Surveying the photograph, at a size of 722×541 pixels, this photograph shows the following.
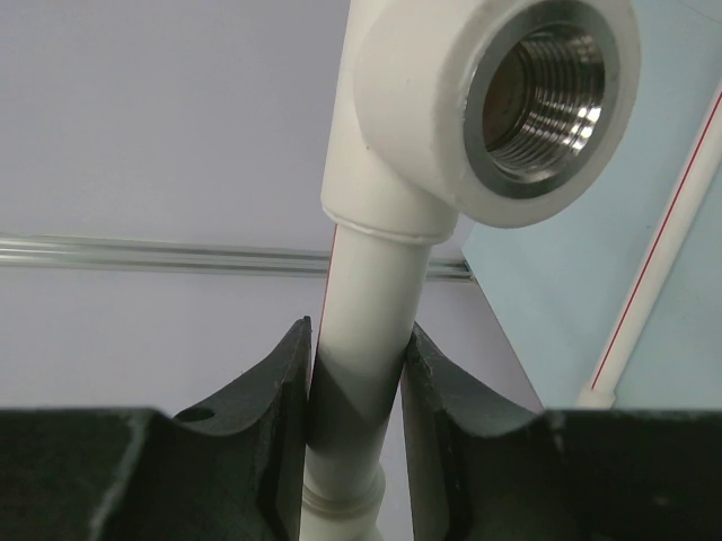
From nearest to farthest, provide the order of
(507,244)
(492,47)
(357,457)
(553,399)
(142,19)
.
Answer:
(492,47), (357,457), (142,19), (553,399), (507,244)

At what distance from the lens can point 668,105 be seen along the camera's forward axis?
1.410ft

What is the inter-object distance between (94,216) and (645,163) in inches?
25.25

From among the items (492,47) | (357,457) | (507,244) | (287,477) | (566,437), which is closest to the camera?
(566,437)

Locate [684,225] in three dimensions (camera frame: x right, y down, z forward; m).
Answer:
(0.295, -0.045, 0.403)

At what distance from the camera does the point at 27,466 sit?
32 millimetres

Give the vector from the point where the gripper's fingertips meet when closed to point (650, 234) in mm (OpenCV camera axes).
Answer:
(292, -57, 294)

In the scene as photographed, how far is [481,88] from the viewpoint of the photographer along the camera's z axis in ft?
0.207

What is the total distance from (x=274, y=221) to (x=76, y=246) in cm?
25.4

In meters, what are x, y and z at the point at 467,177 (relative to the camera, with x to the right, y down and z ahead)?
(0.016, -0.015, 0.069)

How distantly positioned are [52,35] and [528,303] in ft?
2.025

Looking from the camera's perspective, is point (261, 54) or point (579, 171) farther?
point (261, 54)

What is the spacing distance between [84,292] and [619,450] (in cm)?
63.7

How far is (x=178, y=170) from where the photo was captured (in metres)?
0.535

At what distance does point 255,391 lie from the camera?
0.086 meters

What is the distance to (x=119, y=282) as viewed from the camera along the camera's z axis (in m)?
0.574

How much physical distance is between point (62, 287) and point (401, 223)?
596 mm

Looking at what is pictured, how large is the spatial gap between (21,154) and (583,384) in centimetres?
68.4

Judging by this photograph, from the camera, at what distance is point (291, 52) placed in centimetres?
47.0

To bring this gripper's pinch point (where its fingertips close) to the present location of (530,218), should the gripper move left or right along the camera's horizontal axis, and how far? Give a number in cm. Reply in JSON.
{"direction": "right", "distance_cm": 3.2}

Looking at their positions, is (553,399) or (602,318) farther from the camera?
(553,399)

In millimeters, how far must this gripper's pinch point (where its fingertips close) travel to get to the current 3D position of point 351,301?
46

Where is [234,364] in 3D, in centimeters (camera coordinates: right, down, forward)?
(-16.2, 11.2, 54.6)

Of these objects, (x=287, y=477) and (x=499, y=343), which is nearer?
(x=287, y=477)

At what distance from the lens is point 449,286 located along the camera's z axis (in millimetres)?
766

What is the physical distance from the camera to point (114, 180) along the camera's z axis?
0.525 meters

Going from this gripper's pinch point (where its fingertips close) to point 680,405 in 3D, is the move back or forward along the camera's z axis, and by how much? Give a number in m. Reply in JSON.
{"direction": "forward", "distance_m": 0.261}
